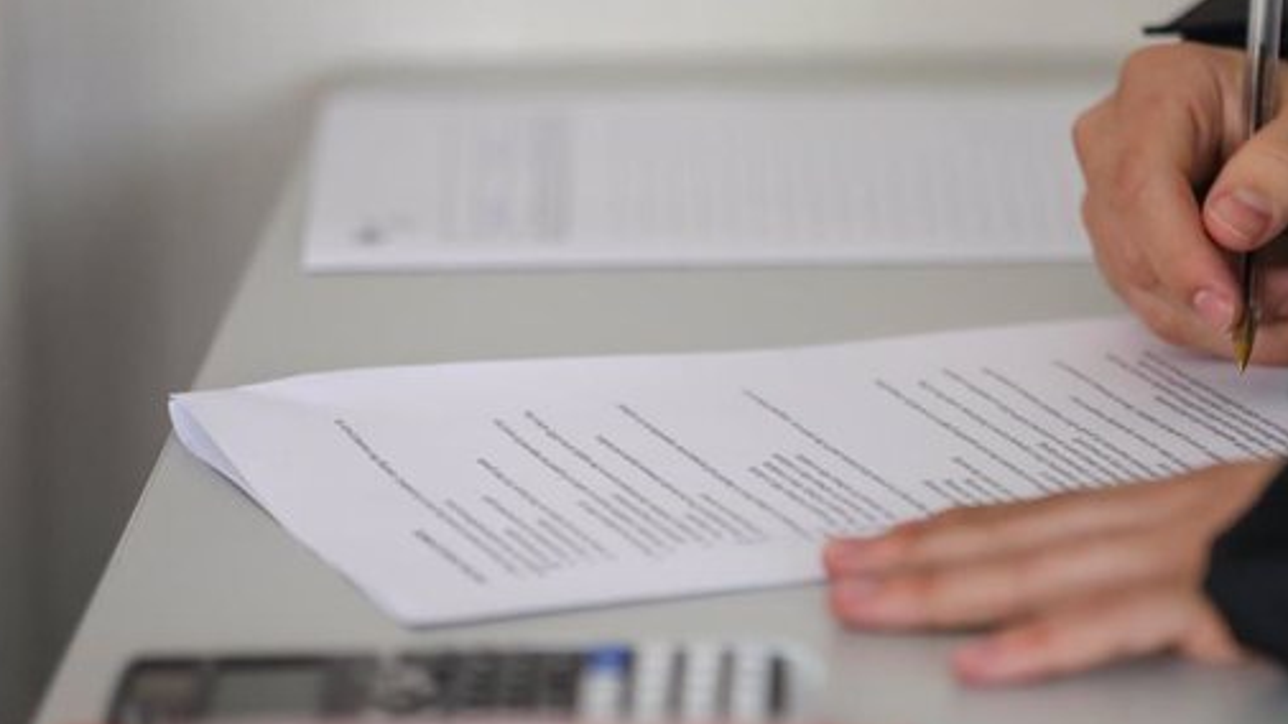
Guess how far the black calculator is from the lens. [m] 0.95 metres.
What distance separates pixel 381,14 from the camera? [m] 1.60 metres.
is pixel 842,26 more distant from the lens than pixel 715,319 Yep.
